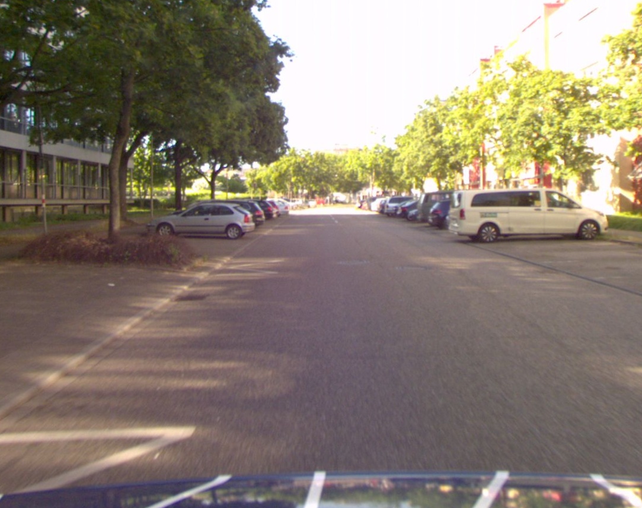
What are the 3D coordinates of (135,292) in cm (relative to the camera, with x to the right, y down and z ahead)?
(-330, 64, 969)

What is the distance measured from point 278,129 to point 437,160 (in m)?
20.0

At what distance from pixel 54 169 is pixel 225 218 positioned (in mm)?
20662

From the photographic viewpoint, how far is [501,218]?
1844 cm

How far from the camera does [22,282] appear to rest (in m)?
10.1

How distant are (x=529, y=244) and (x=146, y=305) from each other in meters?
13.8

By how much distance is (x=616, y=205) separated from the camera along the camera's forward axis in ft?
104

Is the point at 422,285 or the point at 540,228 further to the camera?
the point at 540,228

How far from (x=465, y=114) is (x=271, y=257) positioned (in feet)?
82.5

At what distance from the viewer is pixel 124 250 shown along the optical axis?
471 inches

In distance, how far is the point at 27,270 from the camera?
37.7ft

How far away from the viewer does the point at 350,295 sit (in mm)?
9435

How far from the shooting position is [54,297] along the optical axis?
352 inches

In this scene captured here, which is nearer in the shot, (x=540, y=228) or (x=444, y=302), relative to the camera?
(x=444, y=302)

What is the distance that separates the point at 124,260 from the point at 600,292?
9.46 m

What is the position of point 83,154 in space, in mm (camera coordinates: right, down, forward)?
(-17461, -7392, 39024)

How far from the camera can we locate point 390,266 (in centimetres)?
1303

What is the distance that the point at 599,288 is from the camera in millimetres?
9982

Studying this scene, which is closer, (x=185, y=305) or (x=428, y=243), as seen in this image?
(x=185, y=305)

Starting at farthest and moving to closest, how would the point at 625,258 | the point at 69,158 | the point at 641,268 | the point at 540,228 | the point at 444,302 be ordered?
the point at 69,158 > the point at 540,228 > the point at 625,258 > the point at 641,268 > the point at 444,302

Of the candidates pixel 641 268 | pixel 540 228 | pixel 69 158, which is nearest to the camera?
pixel 641 268

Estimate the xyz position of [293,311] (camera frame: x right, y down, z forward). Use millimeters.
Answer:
(-422, 838, 8186)

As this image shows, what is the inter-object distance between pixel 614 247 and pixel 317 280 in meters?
10.8
